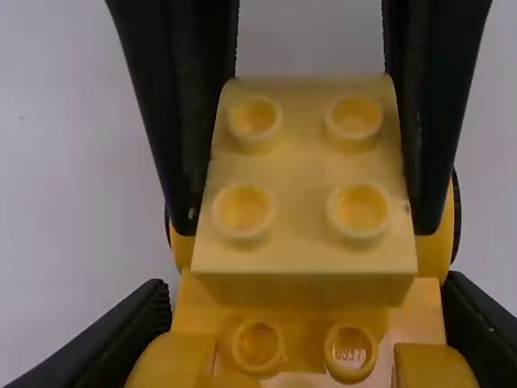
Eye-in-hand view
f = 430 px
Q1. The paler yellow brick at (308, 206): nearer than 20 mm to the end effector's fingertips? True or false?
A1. False

